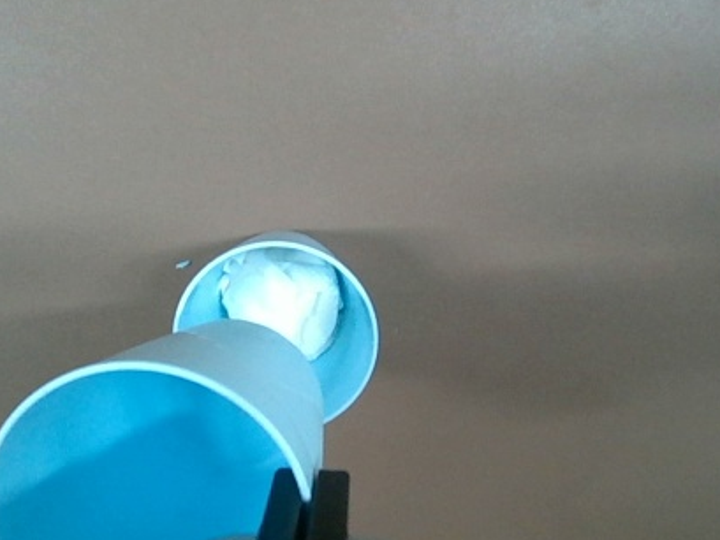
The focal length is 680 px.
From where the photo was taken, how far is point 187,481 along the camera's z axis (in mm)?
207

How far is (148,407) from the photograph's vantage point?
0.208 meters

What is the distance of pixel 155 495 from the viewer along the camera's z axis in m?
0.196

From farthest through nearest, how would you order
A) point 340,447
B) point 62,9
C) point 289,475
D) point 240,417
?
1. point 340,447
2. point 62,9
3. point 240,417
4. point 289,475

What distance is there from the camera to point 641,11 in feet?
1.034

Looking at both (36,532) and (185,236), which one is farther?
(185,236)

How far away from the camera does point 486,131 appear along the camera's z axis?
323mm

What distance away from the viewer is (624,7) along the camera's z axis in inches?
12.37

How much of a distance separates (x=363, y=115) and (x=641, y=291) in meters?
0.167

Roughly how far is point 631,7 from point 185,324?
246 millimetres

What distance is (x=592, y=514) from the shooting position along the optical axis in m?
0.377

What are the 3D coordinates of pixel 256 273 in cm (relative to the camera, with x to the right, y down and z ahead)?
(-4.5, 0.2, 29.6)

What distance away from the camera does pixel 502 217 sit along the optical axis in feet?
1.094

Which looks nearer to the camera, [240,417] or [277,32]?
[240,417]

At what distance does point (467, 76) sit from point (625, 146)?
3.35 inches

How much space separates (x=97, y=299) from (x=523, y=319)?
21.1cm

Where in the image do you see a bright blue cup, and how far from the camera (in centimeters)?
(138, 463), 19.9 centimeters

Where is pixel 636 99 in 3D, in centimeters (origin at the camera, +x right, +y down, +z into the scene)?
(13.1, -8.1, 32.4)
